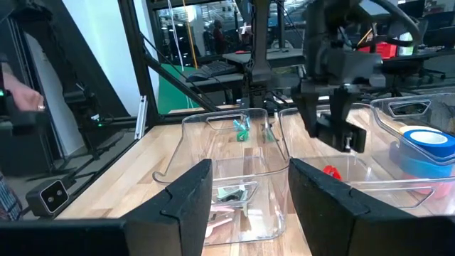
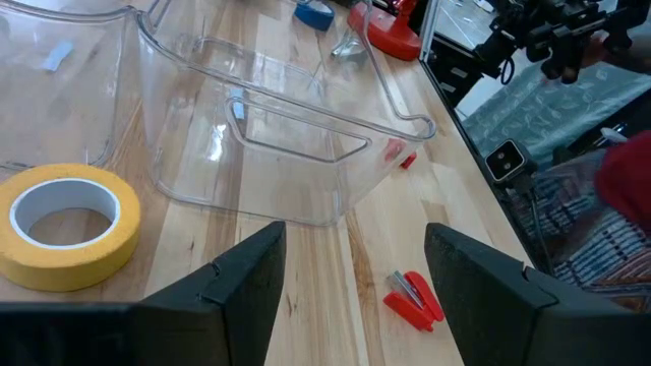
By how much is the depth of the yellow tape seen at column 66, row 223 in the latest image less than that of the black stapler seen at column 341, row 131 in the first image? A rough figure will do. 17 centimeters
